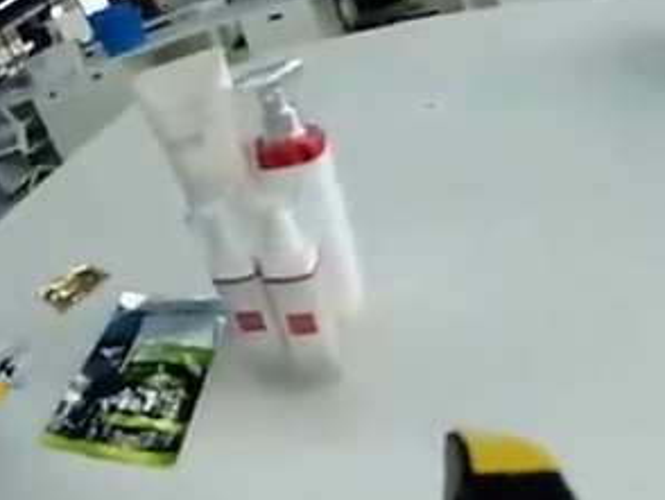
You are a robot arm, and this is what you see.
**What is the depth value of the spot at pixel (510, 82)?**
Around 58.5cm.

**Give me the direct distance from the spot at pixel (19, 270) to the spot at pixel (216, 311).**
Around 32.9cm.

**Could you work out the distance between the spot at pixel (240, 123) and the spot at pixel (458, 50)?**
Around 63.9cm.

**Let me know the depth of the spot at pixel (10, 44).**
Around 398.1cm.

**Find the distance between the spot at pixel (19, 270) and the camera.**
Around 49.1cm.

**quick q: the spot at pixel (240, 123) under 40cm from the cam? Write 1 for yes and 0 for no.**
1

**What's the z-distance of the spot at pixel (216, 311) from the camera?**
Around 34.6cm.

